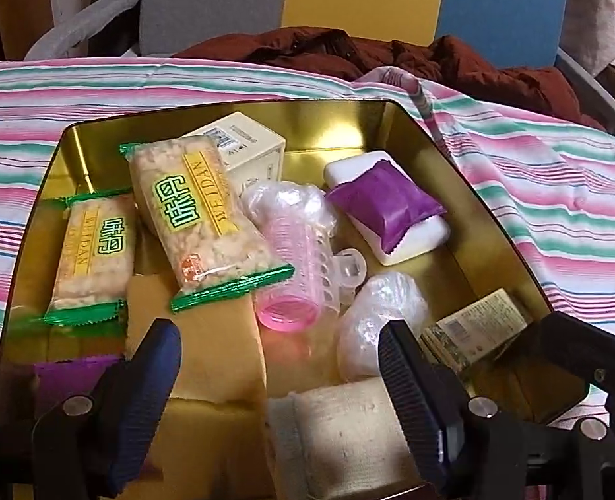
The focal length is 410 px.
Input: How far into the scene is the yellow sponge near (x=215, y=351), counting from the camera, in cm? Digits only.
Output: 18
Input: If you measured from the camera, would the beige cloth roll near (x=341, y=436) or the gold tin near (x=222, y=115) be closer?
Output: beige cloth roll
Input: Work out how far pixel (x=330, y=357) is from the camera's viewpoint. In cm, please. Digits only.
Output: 23
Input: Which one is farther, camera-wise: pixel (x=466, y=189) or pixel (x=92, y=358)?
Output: pixel (x=466, y=189)
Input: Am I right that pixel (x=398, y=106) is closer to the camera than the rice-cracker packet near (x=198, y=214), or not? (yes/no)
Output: No.
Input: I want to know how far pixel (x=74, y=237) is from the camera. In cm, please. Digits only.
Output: 23
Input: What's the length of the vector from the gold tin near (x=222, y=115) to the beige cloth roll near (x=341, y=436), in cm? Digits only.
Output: 25
